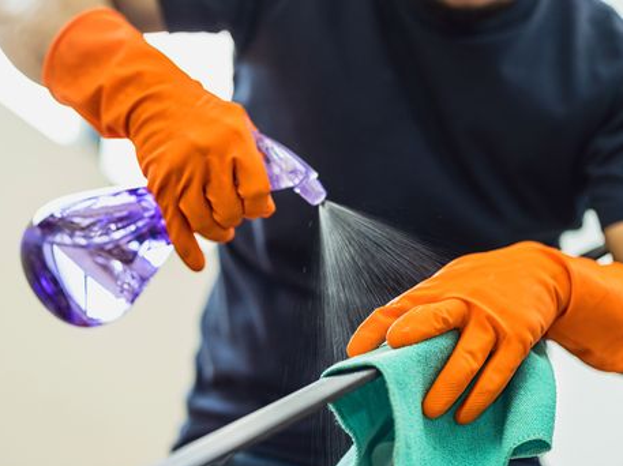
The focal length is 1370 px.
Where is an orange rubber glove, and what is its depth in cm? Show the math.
Pixel: (164, 128)
Edge pixels: (68, 25), (243, 215)
Span in pixels = sqrt((243 - 68)**2 + (215 - 25)**2) = 258 px
Actual span ~ 20.9 cm
Distance from the camera = focal length * actual span / span in pixels = 1370 * 20.9 / 258 = 111.0 cm
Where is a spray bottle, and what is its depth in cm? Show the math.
Pixel: (120, 241)
Edge pixels: (27, 280), (308, 165)
Span in pixels = sqrt((308 - 27)**2 + (280 - 165)**2) = 304 px
Actual span ~ 25.1 cm
Distance from the camera = focal length * actual span / span in pixels = 1370 * 25.1 / 304 = 113.1 cm
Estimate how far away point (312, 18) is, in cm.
126.8
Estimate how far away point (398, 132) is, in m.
1.260
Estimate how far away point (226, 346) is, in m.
1.303
